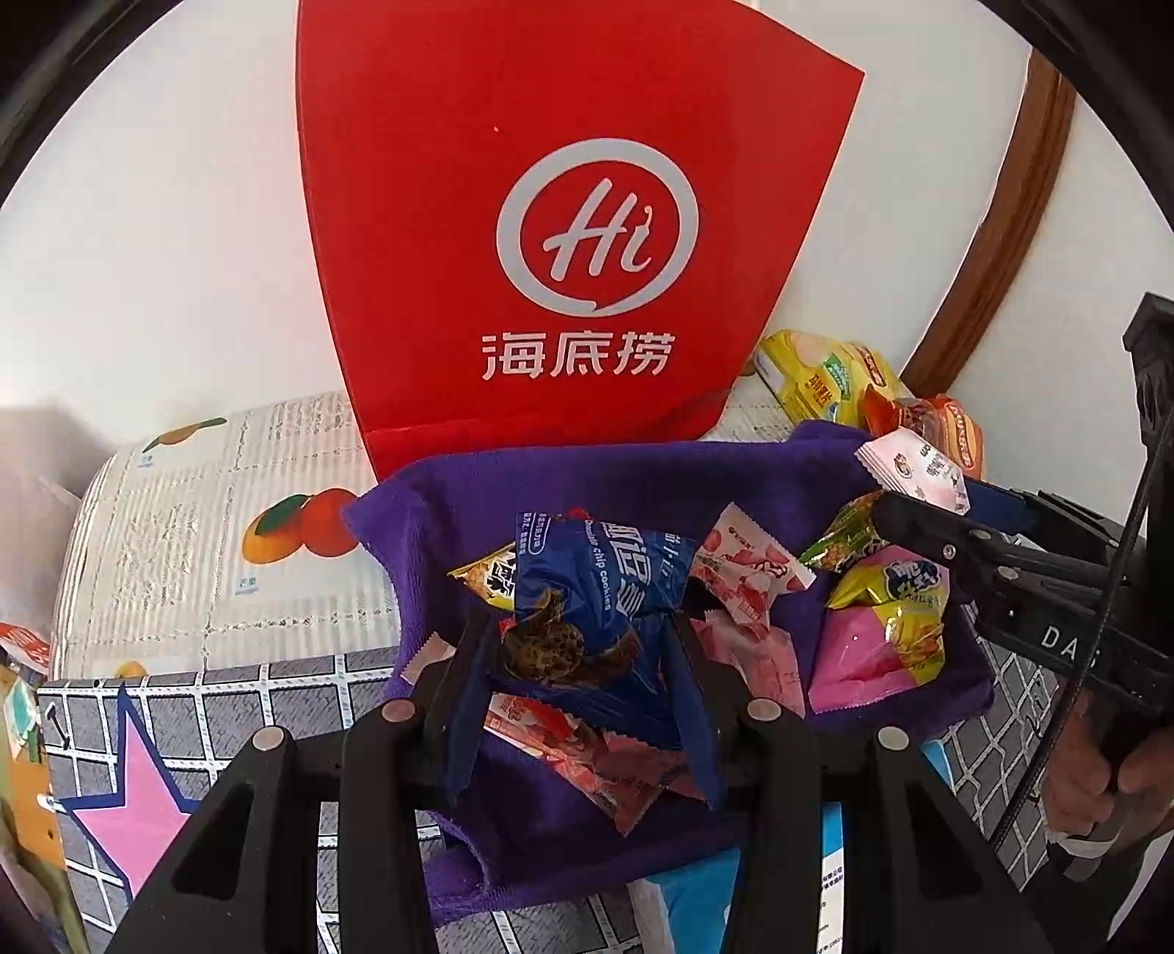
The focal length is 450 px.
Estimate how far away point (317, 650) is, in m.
0.190
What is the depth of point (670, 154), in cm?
12.9
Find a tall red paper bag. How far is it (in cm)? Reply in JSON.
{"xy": [564, 207], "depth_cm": 14.2}
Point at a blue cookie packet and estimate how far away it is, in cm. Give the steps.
Location: (596, 591)
Endpoints: (587, 722), (613, 524)
Span in the image = sqrt((613 - 587)**2 + (722 - 524)**2) = 200 px
True span ~ 5.4 cm
Distance = focal length * true span / span in the image = 450 * 5.4 / 200 = 12.2 cm
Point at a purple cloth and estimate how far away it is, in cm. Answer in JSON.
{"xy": [527, 839], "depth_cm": 15.4}
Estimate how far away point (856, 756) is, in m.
0.063
